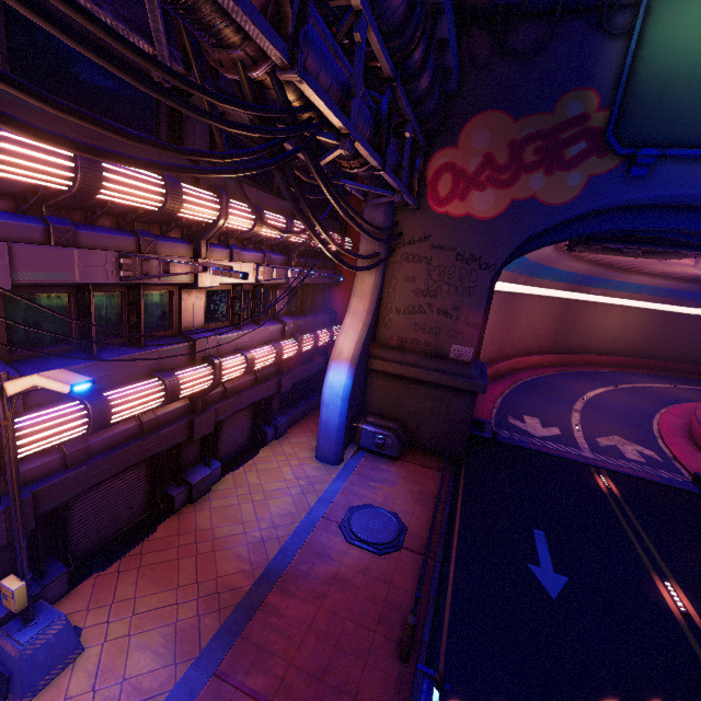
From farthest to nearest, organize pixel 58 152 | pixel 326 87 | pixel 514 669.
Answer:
pixel 514 669 → pixel 326 87 → pixel 58 152

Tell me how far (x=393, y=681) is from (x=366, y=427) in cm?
902

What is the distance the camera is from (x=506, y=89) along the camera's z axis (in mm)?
13367

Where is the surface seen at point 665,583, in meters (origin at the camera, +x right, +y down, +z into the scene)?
(9.69, 7.16, 10.79)

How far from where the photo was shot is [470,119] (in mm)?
13961

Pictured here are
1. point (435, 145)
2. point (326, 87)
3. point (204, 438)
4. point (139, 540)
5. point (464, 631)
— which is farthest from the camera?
point (435, 145)

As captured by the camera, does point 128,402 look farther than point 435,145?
No

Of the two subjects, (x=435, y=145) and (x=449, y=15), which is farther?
(x=435, y=145)

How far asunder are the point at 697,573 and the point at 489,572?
23.9ft

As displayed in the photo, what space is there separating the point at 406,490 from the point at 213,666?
26.9 ft

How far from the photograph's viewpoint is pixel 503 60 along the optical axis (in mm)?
13242

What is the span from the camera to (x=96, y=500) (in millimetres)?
8867

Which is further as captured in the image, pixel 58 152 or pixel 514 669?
pixel 514 669

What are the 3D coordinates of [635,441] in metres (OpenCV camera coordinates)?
(17.54, 5.62, 21.55)

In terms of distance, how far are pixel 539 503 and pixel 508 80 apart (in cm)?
1647

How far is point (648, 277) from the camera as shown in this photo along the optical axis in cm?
3872

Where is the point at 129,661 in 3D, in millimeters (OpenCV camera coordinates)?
(-4341, 6108, 6895)

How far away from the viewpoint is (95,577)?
27.8ft

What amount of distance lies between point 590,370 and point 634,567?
115 ft

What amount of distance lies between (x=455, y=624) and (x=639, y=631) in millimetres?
4978

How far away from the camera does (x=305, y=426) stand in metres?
17.5

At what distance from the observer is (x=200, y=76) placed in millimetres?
5809

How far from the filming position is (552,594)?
32.5ft
